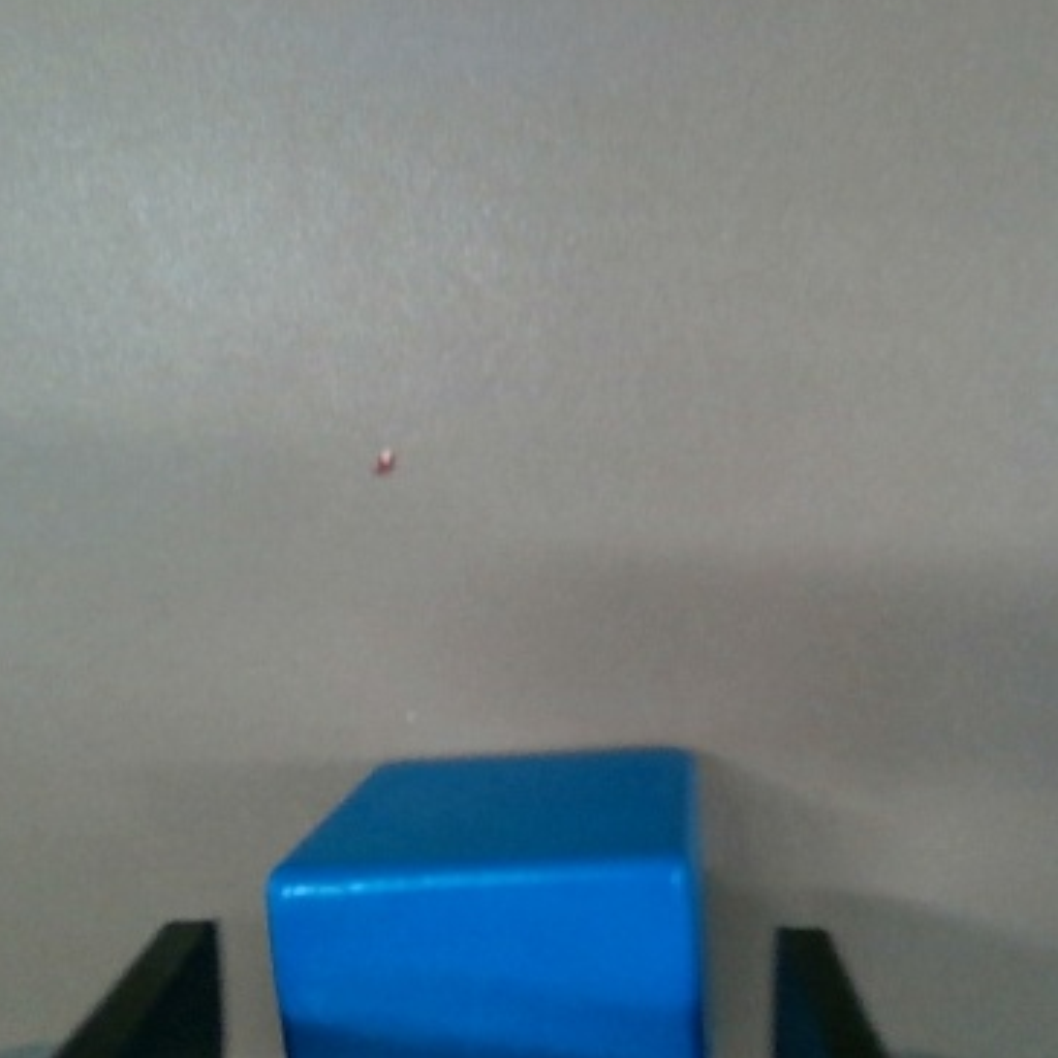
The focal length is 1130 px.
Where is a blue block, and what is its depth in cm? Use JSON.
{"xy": [489, 928], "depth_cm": 12.6}
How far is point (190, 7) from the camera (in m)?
0.17
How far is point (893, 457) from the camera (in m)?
0.16
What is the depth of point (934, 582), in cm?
16.5
